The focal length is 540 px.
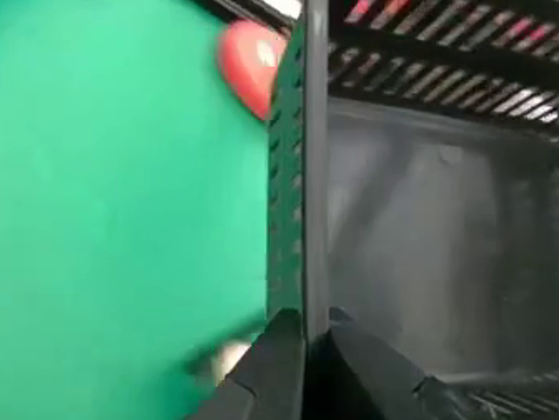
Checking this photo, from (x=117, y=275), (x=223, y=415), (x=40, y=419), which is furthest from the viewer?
(x=117, y=275)

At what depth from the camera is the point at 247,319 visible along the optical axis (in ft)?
1.38

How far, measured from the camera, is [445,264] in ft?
0.63

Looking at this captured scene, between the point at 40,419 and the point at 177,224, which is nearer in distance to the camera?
the point at 40,419

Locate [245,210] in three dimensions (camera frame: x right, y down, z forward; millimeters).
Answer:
(-31, 1, 488)

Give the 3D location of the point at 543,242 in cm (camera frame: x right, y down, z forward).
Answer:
(10.0, 1.2, 20.9)

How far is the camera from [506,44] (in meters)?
0.16

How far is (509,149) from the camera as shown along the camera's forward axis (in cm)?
21.0

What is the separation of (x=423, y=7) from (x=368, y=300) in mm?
89

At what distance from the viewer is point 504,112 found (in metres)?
0.20

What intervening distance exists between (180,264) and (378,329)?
0.25m

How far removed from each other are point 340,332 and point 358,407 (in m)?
0.02

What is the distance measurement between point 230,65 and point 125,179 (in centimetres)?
21.6

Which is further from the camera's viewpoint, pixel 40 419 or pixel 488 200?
pixel 40 419

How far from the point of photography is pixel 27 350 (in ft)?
0.96

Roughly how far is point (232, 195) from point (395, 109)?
30.5cm

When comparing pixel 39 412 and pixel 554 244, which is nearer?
pixel 554 244

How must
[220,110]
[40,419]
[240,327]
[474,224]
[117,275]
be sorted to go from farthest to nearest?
[220,110]
[240,327]
[117,275]
[40,419]
[474,224]

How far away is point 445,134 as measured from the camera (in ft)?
0.66

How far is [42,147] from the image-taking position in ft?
1.22

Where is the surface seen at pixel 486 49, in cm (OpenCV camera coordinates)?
(6.2, -4.8, 16.6)

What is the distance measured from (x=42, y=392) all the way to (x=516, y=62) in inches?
10.78

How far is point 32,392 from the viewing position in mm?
281
